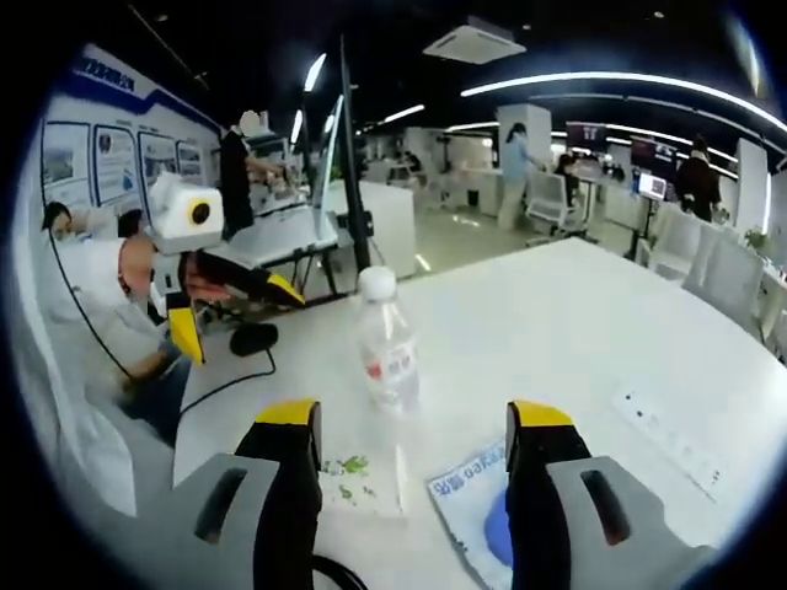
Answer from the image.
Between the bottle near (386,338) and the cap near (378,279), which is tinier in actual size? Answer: The cap
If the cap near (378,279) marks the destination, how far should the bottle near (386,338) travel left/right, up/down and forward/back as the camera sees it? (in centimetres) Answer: 0.6 centimeters to the left, 5.3 centimeters up, 1.4 centimeters back
